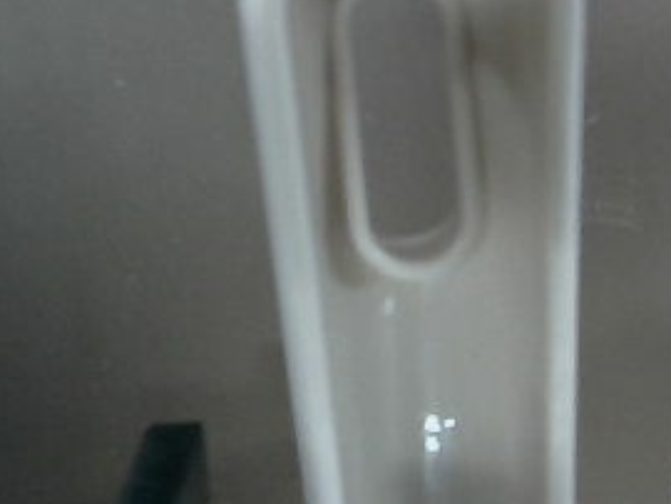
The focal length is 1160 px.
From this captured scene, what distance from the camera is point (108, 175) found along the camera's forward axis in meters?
0.201

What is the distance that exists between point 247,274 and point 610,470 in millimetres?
77

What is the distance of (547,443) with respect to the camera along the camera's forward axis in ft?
0.665

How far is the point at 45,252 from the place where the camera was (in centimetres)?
20.4

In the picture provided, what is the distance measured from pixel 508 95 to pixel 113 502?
100mm

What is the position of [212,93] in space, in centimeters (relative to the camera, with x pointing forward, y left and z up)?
(19.8, 2.1, 2.7)

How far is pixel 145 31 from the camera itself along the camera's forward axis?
0.640 ft

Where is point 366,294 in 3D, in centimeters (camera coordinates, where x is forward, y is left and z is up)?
(18.8, -0.5, -0.7)

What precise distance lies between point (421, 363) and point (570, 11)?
6.3 cm

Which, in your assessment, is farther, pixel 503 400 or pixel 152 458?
pixel 503 400

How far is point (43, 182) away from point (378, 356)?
6.5 cm

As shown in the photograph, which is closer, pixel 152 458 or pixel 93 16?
pixel 152 458

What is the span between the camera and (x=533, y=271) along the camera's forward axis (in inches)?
7.89

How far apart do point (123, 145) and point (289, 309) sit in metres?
0.041

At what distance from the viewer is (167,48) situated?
196 mm

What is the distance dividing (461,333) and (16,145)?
0.269 feet

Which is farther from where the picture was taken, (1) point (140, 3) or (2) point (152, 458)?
(1) point (140, 3)

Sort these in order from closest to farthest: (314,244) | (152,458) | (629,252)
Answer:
(152,458) → (314,244) → (629,252)

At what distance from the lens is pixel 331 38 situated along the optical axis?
18.6 centimetres

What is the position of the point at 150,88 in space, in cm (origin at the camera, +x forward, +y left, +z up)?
(19.8, 3.2, 2.8)

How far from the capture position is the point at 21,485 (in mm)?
214

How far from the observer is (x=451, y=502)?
0.648ft

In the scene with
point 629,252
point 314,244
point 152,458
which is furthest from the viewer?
point 629,252
